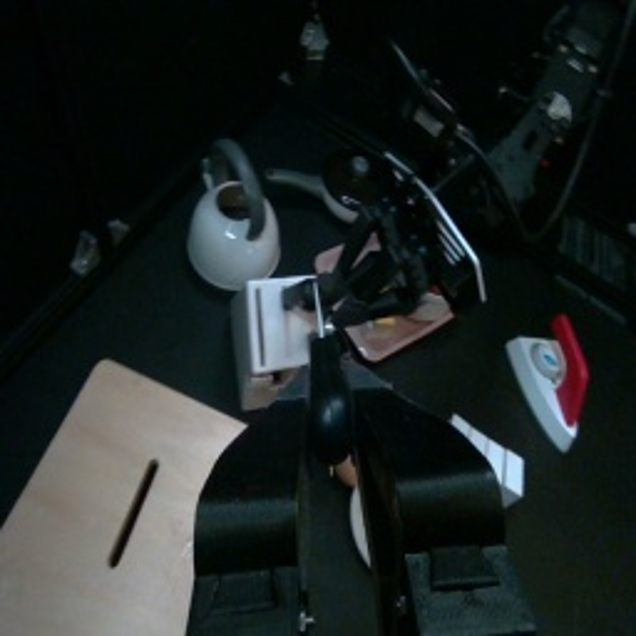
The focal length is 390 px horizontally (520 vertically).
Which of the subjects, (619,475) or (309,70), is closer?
(619,475)

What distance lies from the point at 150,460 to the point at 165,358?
18.4 cm

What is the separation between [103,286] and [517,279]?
604 mm

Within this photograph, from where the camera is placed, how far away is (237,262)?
0.488m

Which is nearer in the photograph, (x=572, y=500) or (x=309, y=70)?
(x=572, y=500)

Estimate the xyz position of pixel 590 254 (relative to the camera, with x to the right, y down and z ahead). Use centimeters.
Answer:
(47.1, -8.8, 67.1)

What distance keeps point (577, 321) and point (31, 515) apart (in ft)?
2.289

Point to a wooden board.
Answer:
(125, 473)

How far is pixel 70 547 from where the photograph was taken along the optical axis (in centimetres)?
25.1

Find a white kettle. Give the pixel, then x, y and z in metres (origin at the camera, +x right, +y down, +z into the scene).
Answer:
[229, 229], at (-0.110, -0.085, 0.479)

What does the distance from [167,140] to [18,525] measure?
15.54 inches

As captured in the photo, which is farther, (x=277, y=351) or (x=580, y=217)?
(x=580, y=217)

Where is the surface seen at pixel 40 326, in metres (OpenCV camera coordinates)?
(-0.306, 0.004, 0.424)

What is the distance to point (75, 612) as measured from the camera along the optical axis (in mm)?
237

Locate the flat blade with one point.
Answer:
(319, 306)

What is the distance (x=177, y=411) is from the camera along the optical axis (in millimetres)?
305

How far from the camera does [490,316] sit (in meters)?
0.576

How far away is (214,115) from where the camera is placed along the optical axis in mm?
599

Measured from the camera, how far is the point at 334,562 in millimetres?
390

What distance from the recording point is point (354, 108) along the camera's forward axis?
74.0cm
